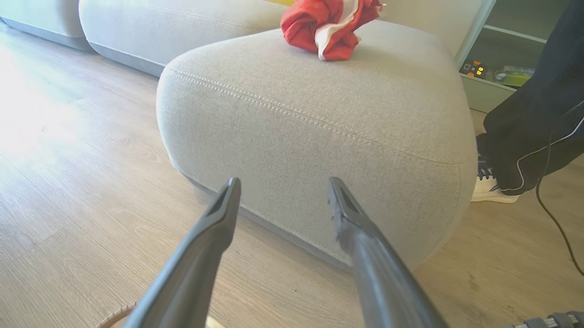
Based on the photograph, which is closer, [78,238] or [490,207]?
[78,238]

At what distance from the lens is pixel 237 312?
40.6 centimetres

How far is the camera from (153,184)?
60.5 cm

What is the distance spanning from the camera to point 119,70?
1102mm

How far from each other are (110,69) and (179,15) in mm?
617

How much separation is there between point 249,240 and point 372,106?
397mm

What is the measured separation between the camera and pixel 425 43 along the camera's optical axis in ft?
2.067

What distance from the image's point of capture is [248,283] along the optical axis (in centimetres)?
44.7

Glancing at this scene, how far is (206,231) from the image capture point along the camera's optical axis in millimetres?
75

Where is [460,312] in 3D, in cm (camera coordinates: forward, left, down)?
(43.7, -35.1, 32.2)

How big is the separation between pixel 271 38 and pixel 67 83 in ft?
3.550

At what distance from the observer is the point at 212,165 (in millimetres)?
422

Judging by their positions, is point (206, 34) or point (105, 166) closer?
point (105, 166)

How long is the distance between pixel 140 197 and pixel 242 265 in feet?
1.070

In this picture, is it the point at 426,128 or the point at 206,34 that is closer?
the point at 426,128

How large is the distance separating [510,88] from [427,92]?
4.358ft

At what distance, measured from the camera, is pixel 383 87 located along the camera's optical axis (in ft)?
1.116

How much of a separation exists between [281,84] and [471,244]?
65.0 centimetres

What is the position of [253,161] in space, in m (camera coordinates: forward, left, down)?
(0.364, 0.060, 0.008)

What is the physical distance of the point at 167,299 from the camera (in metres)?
0.060

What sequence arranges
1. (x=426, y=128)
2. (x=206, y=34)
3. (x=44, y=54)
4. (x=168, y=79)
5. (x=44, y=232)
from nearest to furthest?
(x=426, y=128) → (x=168, y=79) → (x=44, y=232) → (x=206, y=34) → (x=44, y=54)

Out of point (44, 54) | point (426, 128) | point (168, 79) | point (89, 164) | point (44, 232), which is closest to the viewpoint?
point (426, 128)

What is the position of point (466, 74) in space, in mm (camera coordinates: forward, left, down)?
(1261, -1024, -478)
